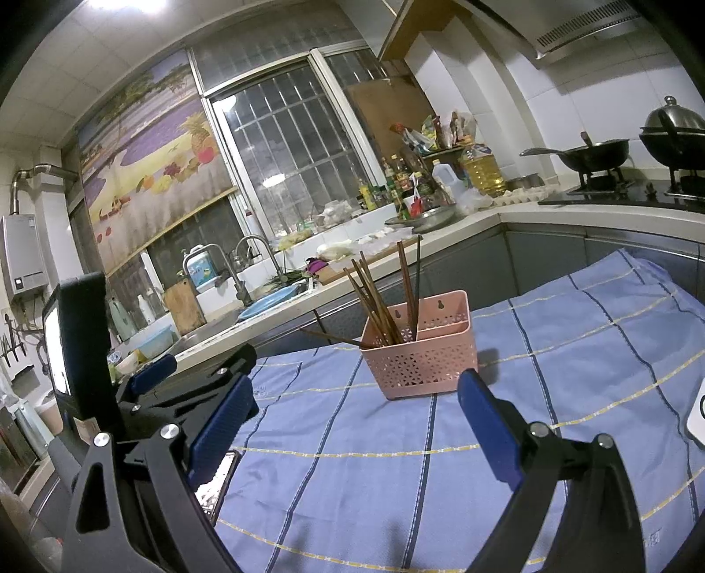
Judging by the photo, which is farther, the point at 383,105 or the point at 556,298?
the point at 383,105

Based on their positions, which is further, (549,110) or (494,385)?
(549,110)

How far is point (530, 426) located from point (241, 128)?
5.927 feet

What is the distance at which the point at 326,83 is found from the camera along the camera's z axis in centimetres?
119.1

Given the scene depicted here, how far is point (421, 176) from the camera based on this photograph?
1167mm

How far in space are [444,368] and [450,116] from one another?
4.343 feet

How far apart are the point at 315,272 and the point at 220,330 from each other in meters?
0.463

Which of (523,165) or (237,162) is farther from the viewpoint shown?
(237,162)

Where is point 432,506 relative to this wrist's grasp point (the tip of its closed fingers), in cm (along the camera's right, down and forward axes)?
(8.2, 18.2, 9.3)

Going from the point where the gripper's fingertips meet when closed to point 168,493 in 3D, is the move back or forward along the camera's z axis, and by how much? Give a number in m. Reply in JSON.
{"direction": "back", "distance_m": 0.086}

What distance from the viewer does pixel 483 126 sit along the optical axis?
101.3 centimetres

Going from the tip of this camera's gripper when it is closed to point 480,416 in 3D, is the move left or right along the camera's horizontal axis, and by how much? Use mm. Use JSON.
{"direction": "right", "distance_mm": 44}

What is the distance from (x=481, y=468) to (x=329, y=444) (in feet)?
0.731

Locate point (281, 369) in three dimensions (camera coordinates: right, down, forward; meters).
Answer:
(-0.187, 0.169, 0.657)

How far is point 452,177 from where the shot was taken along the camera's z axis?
1.099 metres

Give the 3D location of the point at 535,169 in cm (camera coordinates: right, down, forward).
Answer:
(85.5, -63.4, 97.2)

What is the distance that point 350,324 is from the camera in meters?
0.866

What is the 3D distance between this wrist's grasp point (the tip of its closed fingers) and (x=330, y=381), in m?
0.419

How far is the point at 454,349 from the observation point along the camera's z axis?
0.337m

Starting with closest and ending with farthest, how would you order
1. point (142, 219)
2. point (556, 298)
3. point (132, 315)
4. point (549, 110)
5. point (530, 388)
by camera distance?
point (530, 388)
point (556, 298)
point (549, 110)
point (142, 219)
point (132, 315)

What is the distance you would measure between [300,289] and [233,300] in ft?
1.639

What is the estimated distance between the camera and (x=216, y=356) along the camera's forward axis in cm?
82.4

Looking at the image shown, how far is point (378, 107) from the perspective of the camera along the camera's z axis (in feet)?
4.141

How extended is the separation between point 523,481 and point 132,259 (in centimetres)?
183.1

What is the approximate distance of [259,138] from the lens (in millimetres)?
1338

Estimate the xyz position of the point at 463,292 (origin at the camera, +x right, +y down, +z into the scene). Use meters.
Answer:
(0.161, -0.014, 0.385)

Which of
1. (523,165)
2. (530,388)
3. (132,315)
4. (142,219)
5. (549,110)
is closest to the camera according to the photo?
(530,388)
